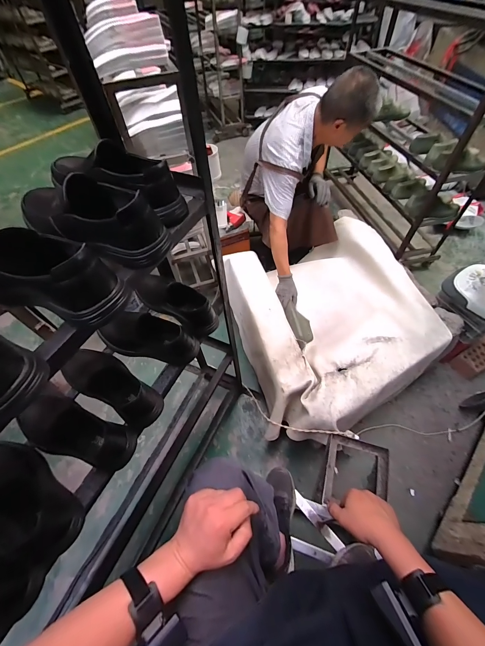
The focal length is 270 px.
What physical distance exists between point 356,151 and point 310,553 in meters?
2.039

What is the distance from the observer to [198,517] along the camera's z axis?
39.1 cm

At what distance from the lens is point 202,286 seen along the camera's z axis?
4.952 ft

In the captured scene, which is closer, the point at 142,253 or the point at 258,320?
the point at 142,253

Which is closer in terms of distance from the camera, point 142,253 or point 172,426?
point 142,253

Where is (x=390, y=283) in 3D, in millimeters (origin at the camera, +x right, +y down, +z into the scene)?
(679, -183, 1235)

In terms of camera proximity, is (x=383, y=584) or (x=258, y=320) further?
(x=258, y=320)

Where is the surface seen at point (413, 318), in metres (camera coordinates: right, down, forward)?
(0.699, -0.018, 1.104)

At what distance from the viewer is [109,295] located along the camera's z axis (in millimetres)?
324

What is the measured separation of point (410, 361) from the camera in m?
0.991

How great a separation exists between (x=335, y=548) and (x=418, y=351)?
698mm

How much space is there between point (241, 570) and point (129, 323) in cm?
49.8

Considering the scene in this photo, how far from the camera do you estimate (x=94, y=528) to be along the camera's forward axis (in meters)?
1.048

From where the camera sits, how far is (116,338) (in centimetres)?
64.0

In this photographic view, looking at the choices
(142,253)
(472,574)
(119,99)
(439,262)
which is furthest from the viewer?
(439,262)

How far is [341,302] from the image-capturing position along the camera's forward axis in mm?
1219

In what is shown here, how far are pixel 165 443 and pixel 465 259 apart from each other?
77.69 inches

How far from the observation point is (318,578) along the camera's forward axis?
60.2 centimetres

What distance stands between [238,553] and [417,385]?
123.8 centimetres

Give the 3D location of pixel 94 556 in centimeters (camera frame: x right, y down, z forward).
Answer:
(-49.9, 78.8, 90.8)

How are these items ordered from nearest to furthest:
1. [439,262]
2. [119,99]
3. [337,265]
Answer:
[119,99] < [337,265] < [439,262]

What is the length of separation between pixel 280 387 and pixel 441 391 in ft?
2.913

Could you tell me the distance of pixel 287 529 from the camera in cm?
72.7
